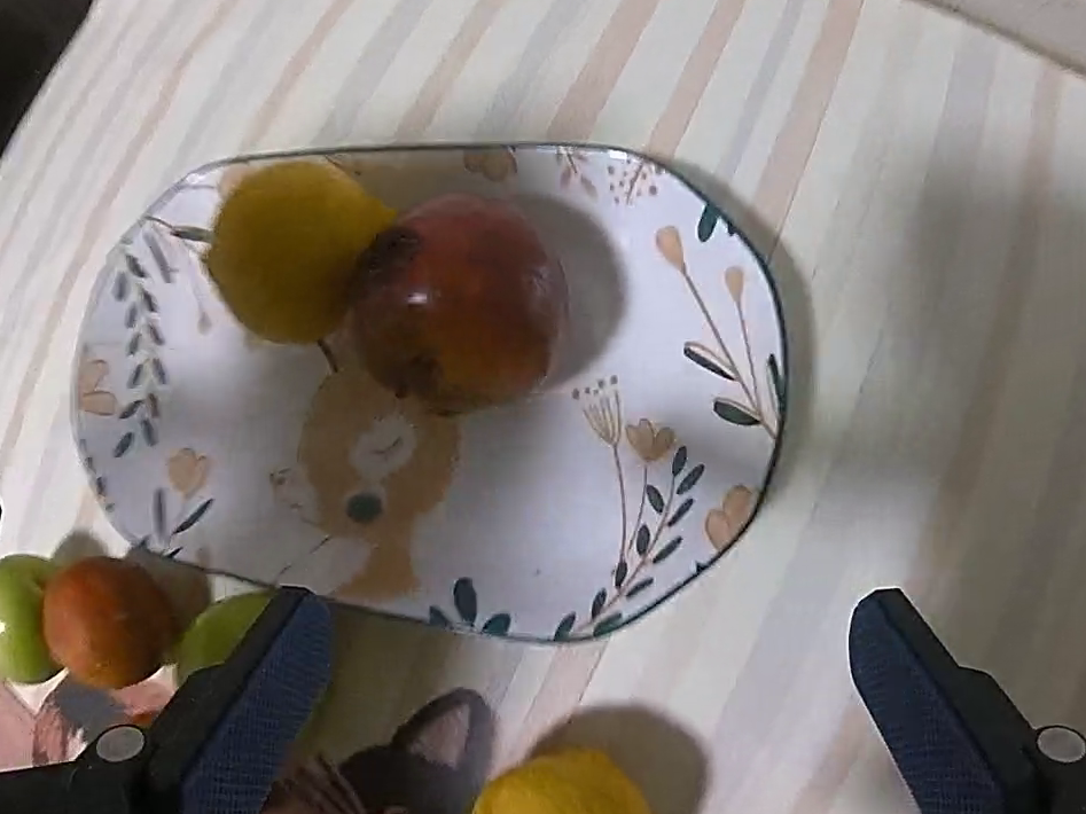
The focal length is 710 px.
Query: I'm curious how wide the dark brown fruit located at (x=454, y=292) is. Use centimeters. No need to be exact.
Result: 6 centimeters
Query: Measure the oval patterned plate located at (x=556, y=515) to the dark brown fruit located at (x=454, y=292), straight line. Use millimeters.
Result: 82 millimeters
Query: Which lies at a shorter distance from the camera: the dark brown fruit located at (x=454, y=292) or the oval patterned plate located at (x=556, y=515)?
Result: The dark brown fruit
